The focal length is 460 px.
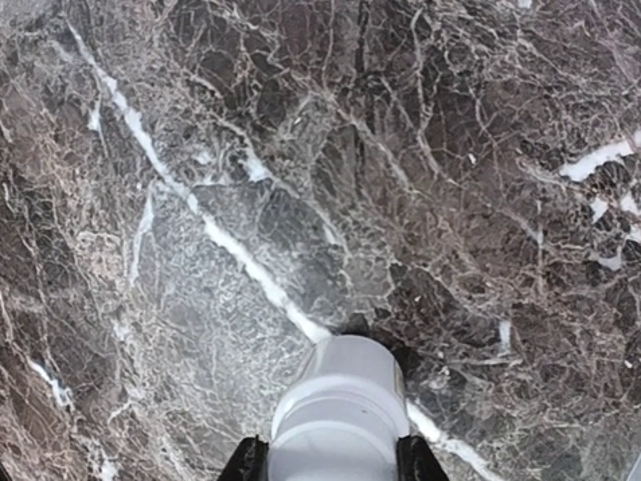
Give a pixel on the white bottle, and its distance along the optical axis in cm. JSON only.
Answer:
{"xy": [332, 429], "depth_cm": 8.5}

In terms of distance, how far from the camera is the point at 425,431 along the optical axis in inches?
5.57

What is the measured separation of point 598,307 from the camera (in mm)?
126

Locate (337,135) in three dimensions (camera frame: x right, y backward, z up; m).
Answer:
(0.005, -0.139, 0.032)

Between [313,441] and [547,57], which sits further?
[547,57]

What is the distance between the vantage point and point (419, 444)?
3.43 inches

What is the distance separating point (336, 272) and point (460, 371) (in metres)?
0.051

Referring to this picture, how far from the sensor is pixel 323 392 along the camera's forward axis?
9.8 cm

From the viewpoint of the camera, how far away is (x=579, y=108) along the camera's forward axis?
12.2 cm

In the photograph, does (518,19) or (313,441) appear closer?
(313,441)

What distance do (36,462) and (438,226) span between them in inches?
8.69

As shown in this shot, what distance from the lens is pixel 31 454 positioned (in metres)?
0.186

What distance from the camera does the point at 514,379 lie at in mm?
133

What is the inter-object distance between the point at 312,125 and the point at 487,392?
0.102 metres

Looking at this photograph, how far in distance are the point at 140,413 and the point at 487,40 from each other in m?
0.183

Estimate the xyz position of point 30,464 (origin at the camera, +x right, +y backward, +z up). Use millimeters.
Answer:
(-150, -187, -117)

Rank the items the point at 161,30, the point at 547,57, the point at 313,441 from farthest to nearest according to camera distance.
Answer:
the point at 161,30, the point at 547,57, the point at 313,441

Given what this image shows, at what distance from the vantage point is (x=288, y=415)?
94mm
